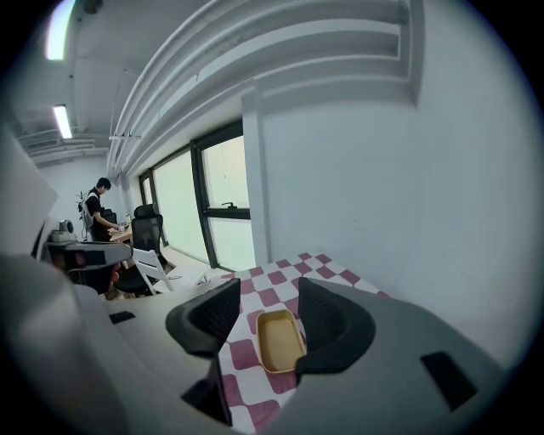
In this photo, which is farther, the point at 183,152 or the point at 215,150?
the point at 183,152

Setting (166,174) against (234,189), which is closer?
(234,189)

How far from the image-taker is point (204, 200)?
1.41 metres

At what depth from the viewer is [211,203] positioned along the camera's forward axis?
1436 millimetres

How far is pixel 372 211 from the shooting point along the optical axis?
0.57m

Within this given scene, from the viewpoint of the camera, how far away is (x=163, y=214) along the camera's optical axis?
2.11 metres

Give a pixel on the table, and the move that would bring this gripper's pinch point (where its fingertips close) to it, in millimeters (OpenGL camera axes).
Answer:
(280, 276), offset (50, -220, -432)

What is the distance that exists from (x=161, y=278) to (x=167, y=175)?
5.929 feet

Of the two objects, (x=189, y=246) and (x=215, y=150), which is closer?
(x=215, y=150)

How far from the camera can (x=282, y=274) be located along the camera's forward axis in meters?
0.55

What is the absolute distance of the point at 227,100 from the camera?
69.2 cm

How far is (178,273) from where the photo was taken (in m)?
1.01

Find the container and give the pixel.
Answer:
[280,341]

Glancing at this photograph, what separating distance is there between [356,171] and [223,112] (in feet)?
3.39

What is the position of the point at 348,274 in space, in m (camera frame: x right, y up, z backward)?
(0.339, -0.263, -0.488)

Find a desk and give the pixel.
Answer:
(124,234)

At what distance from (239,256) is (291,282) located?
1.08 m

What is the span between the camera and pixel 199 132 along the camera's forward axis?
109.2cm

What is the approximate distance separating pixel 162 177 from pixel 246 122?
2.11 meters

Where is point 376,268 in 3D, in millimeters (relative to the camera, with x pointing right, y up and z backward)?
(634, -317, -611)
